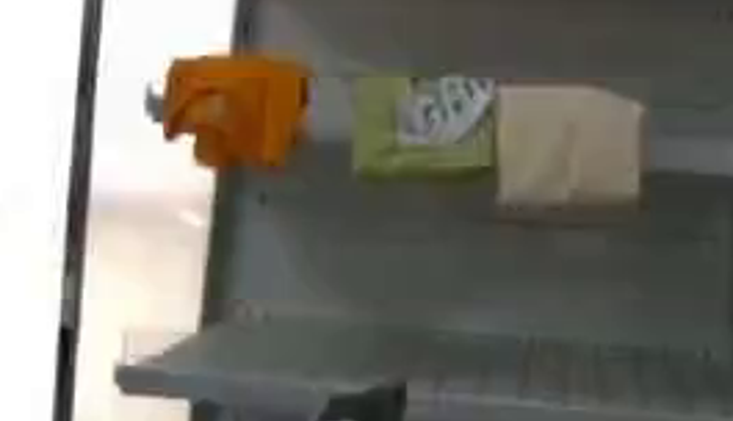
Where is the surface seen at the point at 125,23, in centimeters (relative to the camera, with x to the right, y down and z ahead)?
(-45.6, -36.7, 194.0)

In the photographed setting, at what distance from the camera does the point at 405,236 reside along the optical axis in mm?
1604

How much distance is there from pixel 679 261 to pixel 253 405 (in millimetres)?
731

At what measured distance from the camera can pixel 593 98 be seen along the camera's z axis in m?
1.183

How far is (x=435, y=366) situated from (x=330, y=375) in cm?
16.2

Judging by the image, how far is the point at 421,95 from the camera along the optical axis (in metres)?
1.231

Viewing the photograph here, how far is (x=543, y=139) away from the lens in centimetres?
118.2

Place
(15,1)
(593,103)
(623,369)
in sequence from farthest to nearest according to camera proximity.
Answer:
(15,1) → (623,369) → (593,103)

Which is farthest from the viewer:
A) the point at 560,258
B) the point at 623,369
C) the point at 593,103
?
the point at 560,258

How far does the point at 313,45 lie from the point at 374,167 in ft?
1.689

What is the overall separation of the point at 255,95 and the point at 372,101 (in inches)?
5.92

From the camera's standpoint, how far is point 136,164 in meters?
1.952

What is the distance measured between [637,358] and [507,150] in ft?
1.574

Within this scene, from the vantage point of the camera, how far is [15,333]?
2.031m

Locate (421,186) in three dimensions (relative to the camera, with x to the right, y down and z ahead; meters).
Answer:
(0.100, -0.040, 1.594)

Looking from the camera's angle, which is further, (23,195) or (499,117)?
(23,195)

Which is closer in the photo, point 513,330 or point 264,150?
point 264,150

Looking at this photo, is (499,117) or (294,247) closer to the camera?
(499,117)

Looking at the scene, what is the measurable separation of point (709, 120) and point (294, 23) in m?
0.746

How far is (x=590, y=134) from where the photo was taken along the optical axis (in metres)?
1.174

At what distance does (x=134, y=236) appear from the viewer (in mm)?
1957

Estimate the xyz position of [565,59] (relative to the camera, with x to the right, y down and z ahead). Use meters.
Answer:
(0.346, -0.263, 1.564)

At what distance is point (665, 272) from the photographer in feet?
4.940
